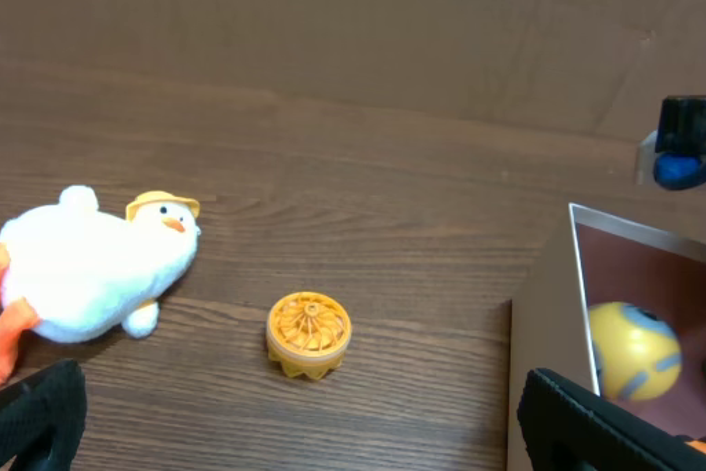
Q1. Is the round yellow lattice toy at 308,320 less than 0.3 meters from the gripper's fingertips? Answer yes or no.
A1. Yes.

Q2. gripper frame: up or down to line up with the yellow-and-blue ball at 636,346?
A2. Down.

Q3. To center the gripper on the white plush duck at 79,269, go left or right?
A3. Left.

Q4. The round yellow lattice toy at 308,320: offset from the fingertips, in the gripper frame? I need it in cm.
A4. Right 0.2 centimeters, down 10.1 centimeters and forward 15.0 centimeters.

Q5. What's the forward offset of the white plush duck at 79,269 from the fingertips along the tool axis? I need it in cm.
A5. 13.0 centimeters.

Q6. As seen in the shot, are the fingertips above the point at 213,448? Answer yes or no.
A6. Yes.

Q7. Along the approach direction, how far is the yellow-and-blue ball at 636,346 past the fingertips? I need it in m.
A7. 0.113 meters.

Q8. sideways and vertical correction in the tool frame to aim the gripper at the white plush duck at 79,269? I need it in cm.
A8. Left 11.9 centimeters and down 5.3 centimeters.

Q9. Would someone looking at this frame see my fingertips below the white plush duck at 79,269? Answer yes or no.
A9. Yes.

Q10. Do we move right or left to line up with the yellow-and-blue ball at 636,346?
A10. Right.

